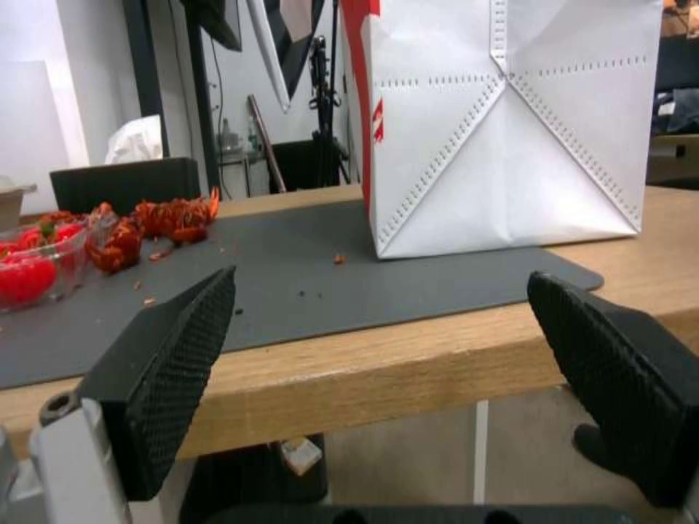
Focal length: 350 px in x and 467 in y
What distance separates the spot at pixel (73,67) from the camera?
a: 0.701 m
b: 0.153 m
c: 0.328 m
a
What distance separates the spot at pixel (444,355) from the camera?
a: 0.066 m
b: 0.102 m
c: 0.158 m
c
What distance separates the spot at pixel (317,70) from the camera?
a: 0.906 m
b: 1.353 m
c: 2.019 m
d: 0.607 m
c
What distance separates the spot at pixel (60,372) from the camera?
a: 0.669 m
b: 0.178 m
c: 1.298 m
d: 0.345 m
b
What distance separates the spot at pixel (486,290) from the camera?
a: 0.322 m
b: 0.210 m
b
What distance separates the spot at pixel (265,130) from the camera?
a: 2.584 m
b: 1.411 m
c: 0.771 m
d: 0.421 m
a
